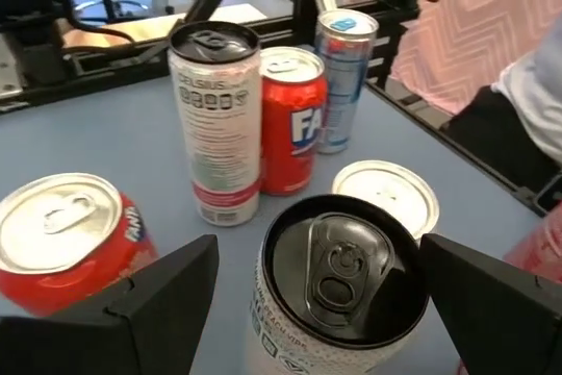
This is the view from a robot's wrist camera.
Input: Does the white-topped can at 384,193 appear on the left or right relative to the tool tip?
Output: right
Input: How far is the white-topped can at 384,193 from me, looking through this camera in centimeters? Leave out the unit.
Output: 18.7
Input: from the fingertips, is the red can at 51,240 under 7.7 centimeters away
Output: nope
